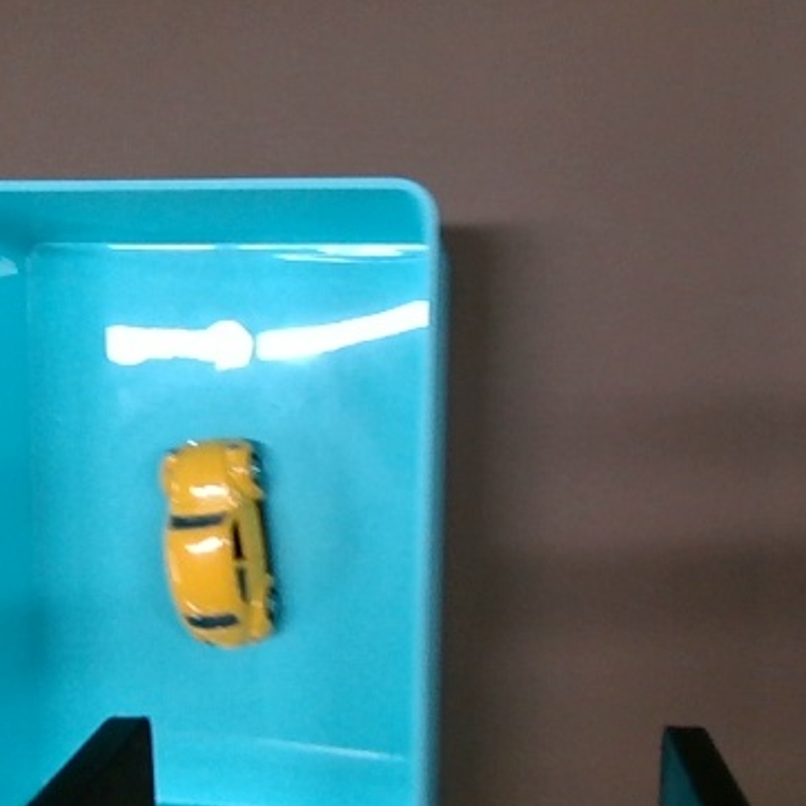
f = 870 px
Suppose the car gets flicked horizontally so it leaves the picture as soon as possible. Does it go right or left?
Answer:
left
If the camera pans steadily, which direction, left or right, makes the car drop out of view soonest?
Answer:
right
If the robot shifts sideways to the camera's left, does it go away from or toward the teal bin at (59,332)?
Answer:
toward
